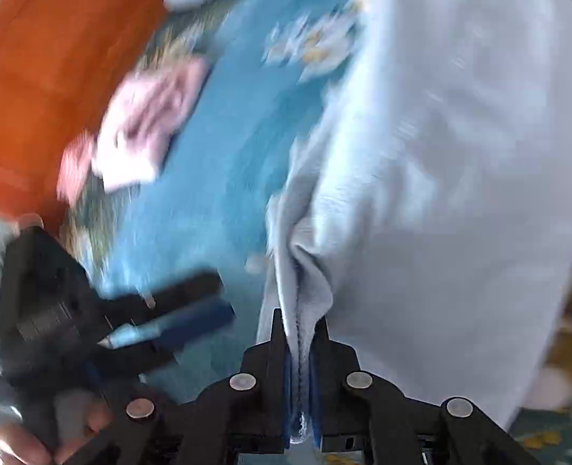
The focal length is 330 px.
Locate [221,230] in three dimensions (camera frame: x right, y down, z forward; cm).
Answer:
(-6.0, -0.2, 30.1)

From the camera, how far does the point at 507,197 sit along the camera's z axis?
139 mm

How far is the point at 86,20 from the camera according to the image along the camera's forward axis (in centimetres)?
69.0

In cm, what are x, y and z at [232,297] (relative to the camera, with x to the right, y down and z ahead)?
(-4.5, 5.5, 26.7)

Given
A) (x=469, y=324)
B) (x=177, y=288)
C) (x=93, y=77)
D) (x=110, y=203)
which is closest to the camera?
(x=469, y=324)

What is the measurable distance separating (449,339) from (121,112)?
510mm

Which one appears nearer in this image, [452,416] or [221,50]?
[452,416]

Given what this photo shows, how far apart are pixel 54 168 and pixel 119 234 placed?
1.937ft

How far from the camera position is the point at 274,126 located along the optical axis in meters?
0.293

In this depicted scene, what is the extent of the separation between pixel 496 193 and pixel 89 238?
65.5cm

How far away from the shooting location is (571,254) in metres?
0.120

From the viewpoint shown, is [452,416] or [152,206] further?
[152,206]

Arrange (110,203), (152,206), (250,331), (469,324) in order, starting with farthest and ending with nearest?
(110,203) > (152,206) > (250,331) > (469,324)

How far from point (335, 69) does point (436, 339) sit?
235 millimetres

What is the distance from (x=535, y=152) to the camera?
0.432 ft

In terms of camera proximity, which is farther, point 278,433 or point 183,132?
point 183,132

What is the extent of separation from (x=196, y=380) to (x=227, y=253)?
124 millimetres

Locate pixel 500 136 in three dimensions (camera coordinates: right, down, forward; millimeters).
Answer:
(113, -51, 140)

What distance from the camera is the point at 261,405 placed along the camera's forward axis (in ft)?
0.243

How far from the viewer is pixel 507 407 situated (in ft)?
0.397

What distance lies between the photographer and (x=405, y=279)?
15.5 cm

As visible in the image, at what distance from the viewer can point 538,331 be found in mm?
123

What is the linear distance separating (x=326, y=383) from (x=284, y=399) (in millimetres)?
12
